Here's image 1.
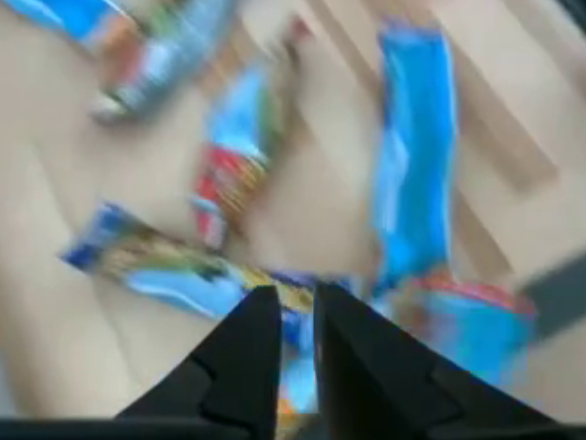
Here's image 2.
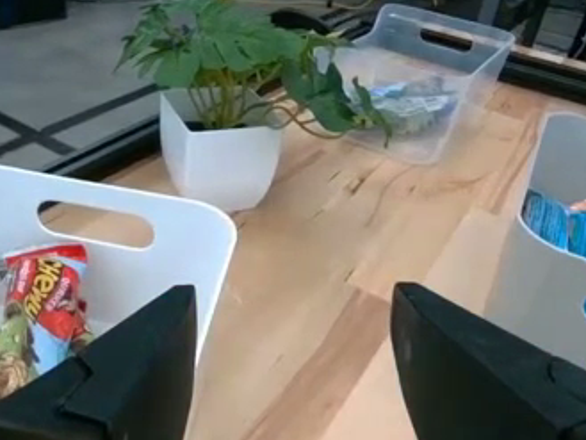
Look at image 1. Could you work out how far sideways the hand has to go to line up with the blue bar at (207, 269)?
Measured sideways from the fingers, the position of the blue bar at (207, 269) is 28 millimetres left.
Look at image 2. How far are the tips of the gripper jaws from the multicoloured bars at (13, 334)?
The multicoloured bars at (13, 334) are located 155 millimetres from the end effector's fingertips.
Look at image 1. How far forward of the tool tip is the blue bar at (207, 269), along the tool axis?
The forward distance from the fingertips along the tool axis to the blue bar at (207, 269) is 131 millimetres.
